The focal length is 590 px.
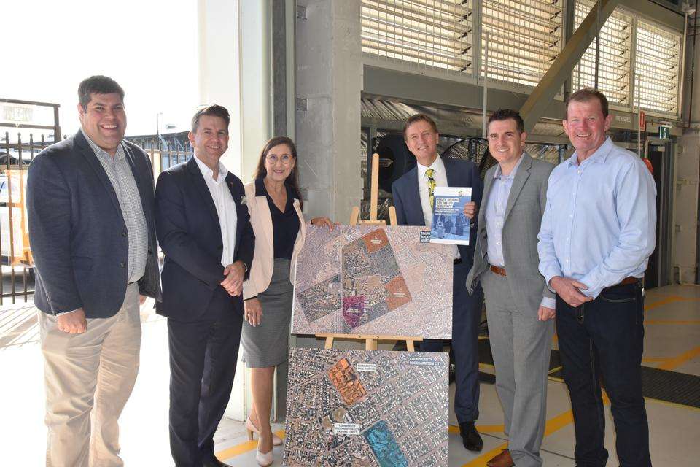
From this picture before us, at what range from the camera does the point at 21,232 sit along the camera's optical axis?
22.9 feet

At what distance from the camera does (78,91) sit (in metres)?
2.65

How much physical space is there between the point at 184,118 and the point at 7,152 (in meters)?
1.77

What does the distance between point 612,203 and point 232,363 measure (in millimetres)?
2100

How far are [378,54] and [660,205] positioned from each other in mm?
6446

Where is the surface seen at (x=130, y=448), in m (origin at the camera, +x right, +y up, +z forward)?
(-1.38, -1.35, 3.69)

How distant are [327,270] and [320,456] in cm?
98

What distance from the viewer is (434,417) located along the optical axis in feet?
9.86

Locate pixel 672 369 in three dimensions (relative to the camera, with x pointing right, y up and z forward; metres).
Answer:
(2.94, -1.24, 5.33)

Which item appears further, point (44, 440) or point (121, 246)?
point (44, 440)

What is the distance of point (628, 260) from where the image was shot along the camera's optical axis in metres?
2.57

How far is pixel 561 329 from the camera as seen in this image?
2.91 m

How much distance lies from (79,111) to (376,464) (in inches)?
87.5

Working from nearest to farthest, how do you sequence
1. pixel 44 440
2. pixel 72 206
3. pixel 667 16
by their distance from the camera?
pixel 72 206, pixel 44 440, pixel 667 16

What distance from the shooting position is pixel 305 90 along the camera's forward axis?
399 cm

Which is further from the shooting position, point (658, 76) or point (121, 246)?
point (658, 76)

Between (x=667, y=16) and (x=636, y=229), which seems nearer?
(x=636, y=229)

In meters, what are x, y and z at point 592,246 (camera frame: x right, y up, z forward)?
(1.12, -0.06, 2.71)

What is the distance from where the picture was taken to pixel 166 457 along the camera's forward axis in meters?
3.56

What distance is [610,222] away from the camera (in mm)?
2672

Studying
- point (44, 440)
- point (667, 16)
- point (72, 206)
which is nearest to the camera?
point (72, 206)

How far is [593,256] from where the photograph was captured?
107 inches

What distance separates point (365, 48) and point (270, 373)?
3177 mm
